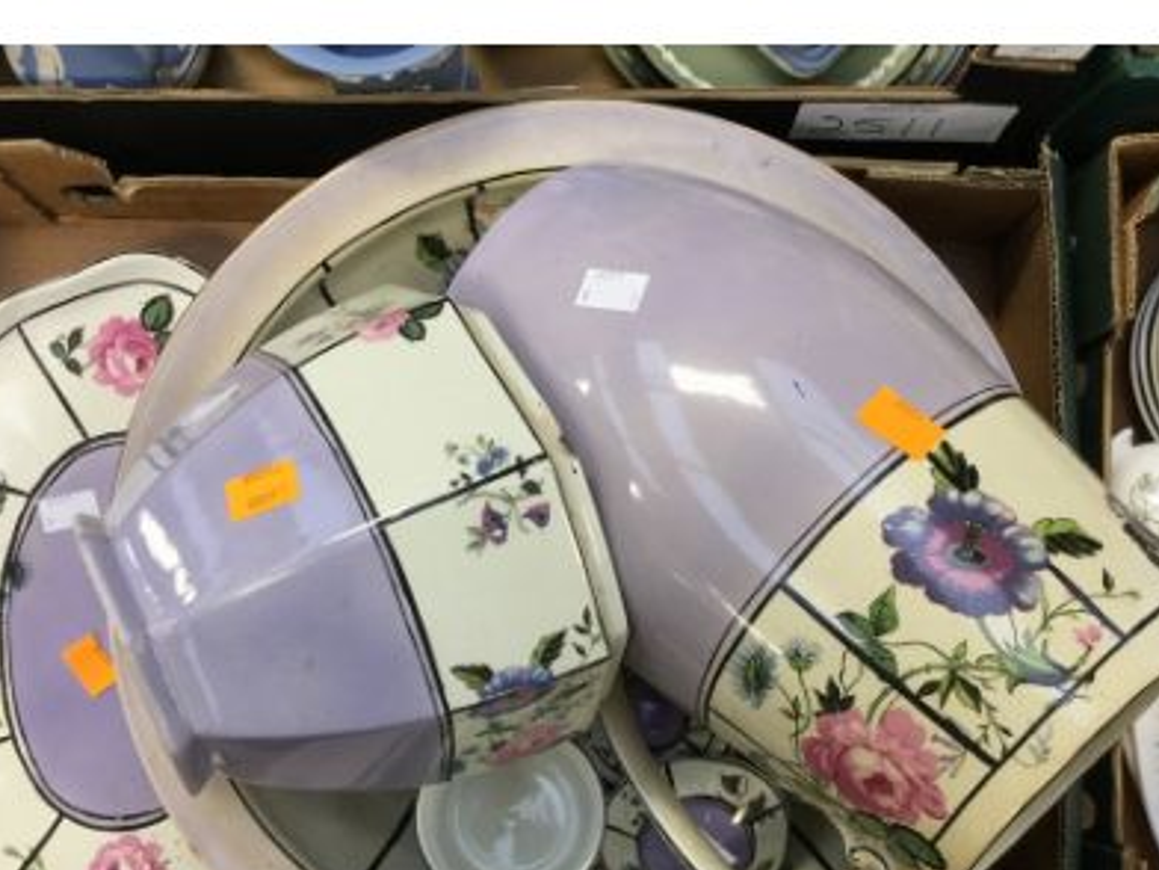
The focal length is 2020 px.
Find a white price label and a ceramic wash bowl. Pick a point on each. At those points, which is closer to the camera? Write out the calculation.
White price label: pixel (900, 122), depth ≈ 96.1 cm
Ceramic wash bowl: pixel (276, 833), depth ≈ 82.8 cm
Compare the depths: 82.8 < 96.1
Answer: ceramic wash bowl
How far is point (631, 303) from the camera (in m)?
0.73
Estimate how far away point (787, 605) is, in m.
0.72
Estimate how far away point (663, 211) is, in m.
0.75
